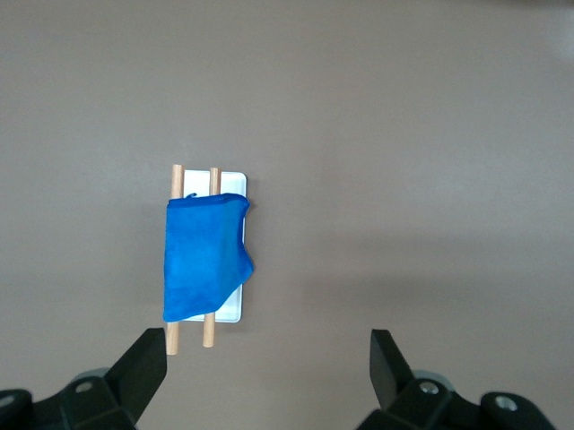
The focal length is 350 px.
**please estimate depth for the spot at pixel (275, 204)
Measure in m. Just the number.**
0.57

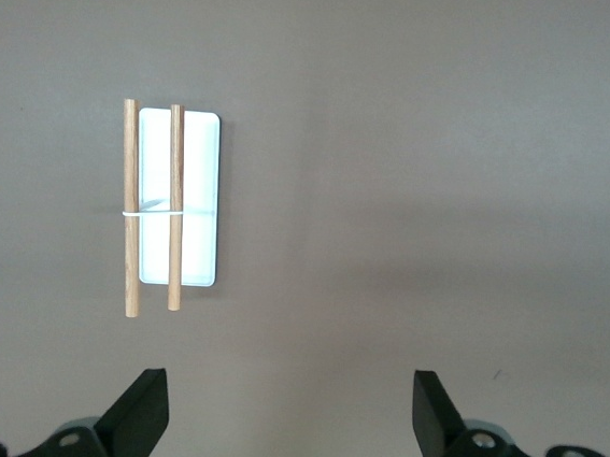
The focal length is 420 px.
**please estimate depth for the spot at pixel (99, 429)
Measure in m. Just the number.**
0.12

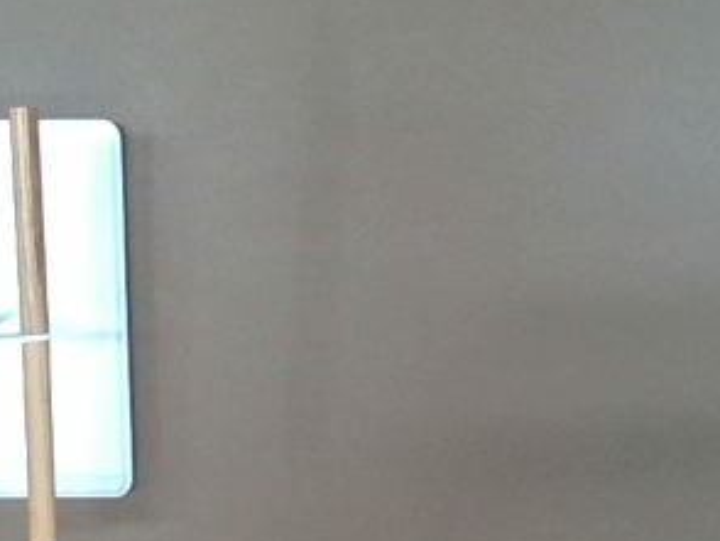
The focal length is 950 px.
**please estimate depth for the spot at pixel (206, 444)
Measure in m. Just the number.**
0.62

